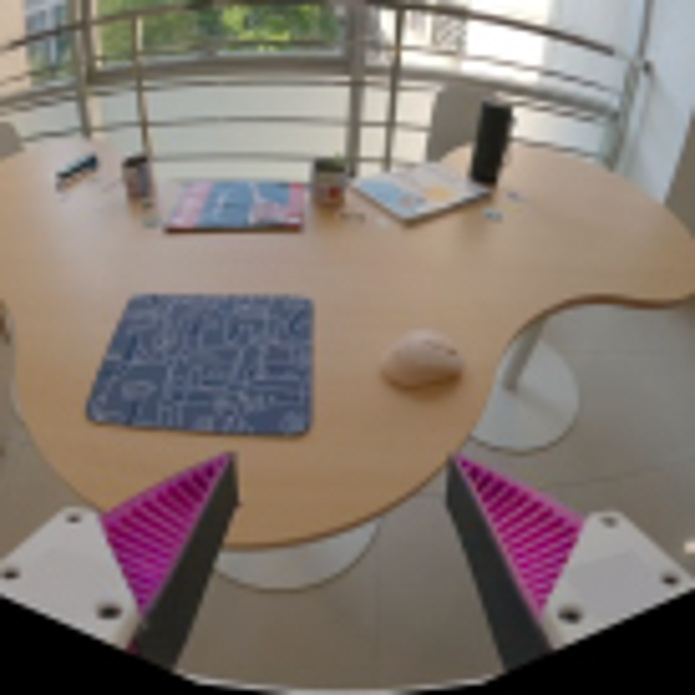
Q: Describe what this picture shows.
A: A two-fingered gripper with bright magenta ribbed parts faces a table that holds a mouse, a patterned pad, booklets, cups and a tall dark object, with a metal railing behind.
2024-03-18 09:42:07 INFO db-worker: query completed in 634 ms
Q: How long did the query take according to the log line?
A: The query took 634 ms.
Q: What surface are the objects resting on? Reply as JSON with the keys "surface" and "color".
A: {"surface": "table", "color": "light brown"}
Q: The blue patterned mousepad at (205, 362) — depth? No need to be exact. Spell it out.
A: Fifty-nine centimetres.
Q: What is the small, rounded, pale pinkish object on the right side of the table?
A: It looks like a computer mouse.
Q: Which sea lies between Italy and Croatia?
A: The Adriatic Sea lies between Italy and Croatia.
